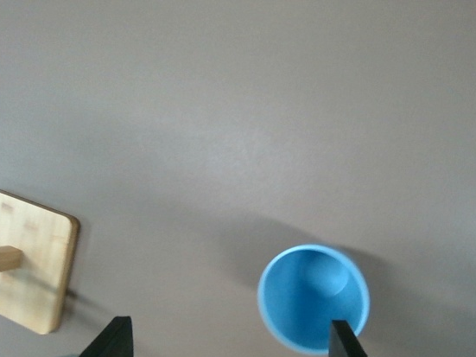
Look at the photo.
left or right for the light blue cup @ <312, 285>
Right
What is the depth gap between the gripper fingertips and the light blue cup @ <312, 285>, along the approach direction only?
18.0cm
